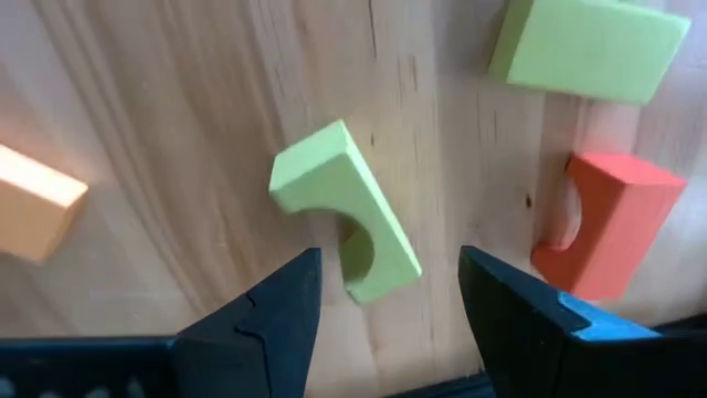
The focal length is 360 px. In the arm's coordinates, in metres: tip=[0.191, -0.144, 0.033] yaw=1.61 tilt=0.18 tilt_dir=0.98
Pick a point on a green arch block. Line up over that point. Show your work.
Green arch block: at (345, 210)
Spot straight below the gripper: (382, 229)
Offset right in the picture ≈ -0.013 m
Offset up in the picture ≈ 0.009 m
Picture right, in the arm's axes = (cos(yaw), sin(yaw)) = (cos(1.61), sin(1.61)) = (-0.039, 0.999)
Picture up, in the arm's axes = (-sin(yaw), cos(yaw)) = (-0.999, -0.039)
Move = offset right * picture right + offset up * picture up = -0.013 * (-0.039, 0.999) + 0.009 * (-0.999, -0.039) = (-0.008, -0.013) m
Goal = tip + move = (0.191, -0.144) + (-0.008, -0.013) = (0.183, -0.157) m
Length of the move = sqrt((-0.008)^2 + (-0.013)^2) = 0.015 m
Lined up to begin with (within 0.02 m)? 0.015 < 0.02, so yes
